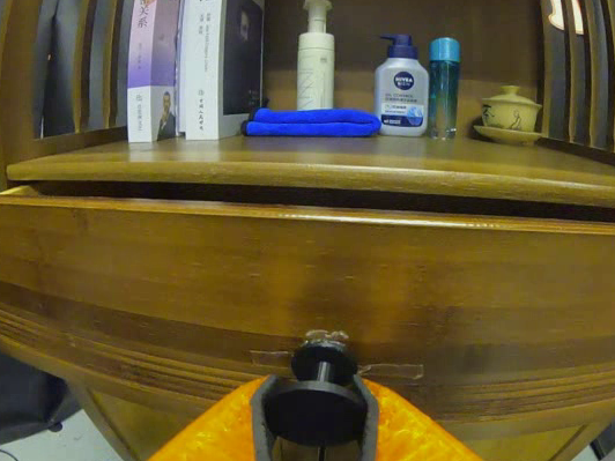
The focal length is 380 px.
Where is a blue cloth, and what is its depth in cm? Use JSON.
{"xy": [323, 121], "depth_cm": 36.4}
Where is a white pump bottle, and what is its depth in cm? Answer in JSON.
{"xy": [318, 43], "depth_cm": 38.1}
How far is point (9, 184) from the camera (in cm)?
21.9
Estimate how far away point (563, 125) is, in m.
0.405
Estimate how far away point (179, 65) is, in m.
0.338
